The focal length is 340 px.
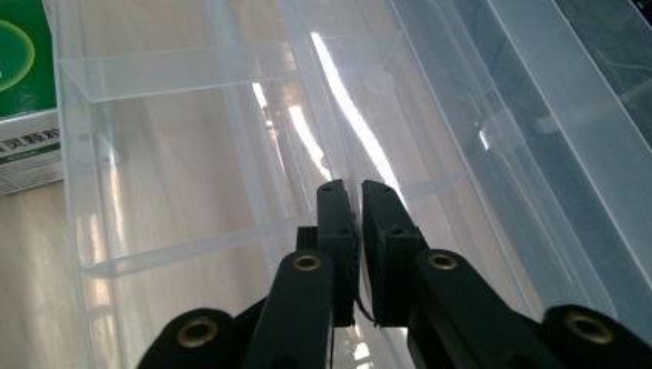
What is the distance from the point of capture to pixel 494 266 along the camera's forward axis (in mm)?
277

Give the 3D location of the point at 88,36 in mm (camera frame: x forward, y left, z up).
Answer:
(283, 203, 127)

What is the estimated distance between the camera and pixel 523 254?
0.943 feet

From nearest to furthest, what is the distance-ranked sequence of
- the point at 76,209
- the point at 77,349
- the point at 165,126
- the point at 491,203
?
the point at 77,349 → the point at 76,209 → the point at 165,126 → the point at 491,203

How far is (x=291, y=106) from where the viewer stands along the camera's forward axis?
0.297 meters

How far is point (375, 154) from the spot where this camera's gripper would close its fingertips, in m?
0.189

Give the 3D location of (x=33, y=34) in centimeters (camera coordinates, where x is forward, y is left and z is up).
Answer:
(19.2, 16.9, 8.6)

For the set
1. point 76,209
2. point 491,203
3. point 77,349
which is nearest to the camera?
point 77,349

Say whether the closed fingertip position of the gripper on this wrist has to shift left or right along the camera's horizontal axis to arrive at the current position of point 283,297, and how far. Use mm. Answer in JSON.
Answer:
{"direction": "left", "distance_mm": 17}

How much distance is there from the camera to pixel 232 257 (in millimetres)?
247

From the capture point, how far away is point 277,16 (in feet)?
1.093

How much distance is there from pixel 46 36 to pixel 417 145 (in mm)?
276

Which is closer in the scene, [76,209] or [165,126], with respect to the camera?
[76,209]

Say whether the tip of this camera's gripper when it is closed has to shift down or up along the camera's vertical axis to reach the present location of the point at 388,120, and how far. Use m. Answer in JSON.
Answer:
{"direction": "up", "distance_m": 0.065}

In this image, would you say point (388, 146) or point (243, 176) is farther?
point (388, 146)

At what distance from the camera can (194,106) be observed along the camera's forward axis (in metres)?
0.280

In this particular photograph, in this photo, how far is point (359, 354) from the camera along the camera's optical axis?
0.240 meters

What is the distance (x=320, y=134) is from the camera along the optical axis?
0.291m

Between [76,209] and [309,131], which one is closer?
[76,209]

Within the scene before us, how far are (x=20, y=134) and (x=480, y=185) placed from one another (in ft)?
1.091

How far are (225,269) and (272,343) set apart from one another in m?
0.206

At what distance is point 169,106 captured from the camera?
27.6cm

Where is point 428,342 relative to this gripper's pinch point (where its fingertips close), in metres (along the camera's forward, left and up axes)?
(-0.043, -0.013, -0.026)

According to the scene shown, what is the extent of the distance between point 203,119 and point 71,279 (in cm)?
14.8

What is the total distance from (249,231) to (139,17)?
22.2cm

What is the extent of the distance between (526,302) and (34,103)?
363 mm

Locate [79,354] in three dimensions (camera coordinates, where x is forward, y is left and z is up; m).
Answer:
(0.209, 0.155, -0.107)
